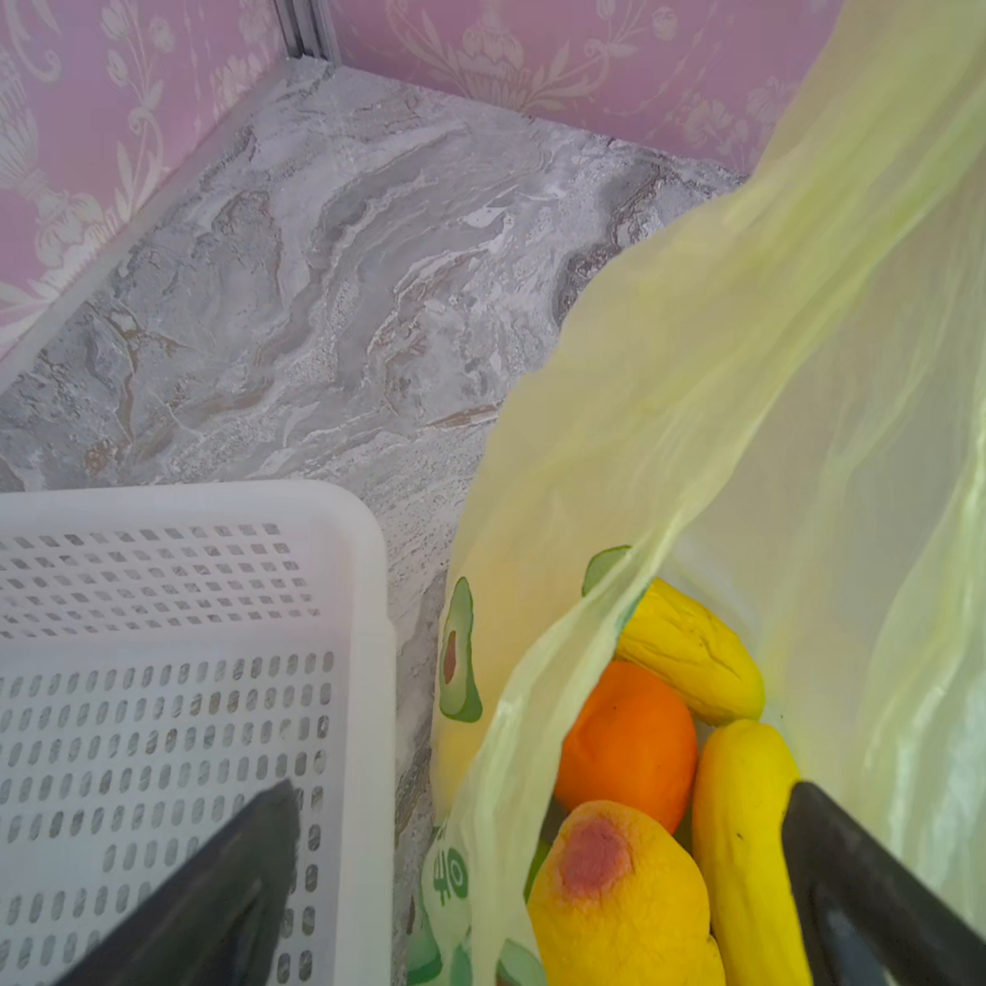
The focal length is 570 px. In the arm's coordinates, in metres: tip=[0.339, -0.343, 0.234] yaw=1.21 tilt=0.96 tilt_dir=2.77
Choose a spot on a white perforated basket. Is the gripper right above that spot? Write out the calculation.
White perforated basket: pixel (35, 678)
Going straight down, the gripper lands at: (522, 819)
Gap right in the picture ≈ -0.266 m
Gap up in the picture ≈ 0.064 m
Picture right, in the arm's axes = (cos(yaw), sin(yaw)) = (cos(1.21), sin(1.21)) = (0.353, 0.936)
Picture up, in the arm's axes = (-sin(yaw), cos(yaw)) = (-0.936, 0.353)
Move = gap right × picture right + gap up × picture up = -0.266 × (0.353, 0.936) + 0.064 × (-0.936, 0.353) = (-0.154, -0.226) m
Goal = tip + move = (0.339, -0.343) + (-0.154, -0.226) = (0.185, -0.569) m
Distance to move = √((-0.154)² + (-0.226)²) = 0.273 m
Lined up (within 0.02 m)? 0.273 ≥ 0.02, so no
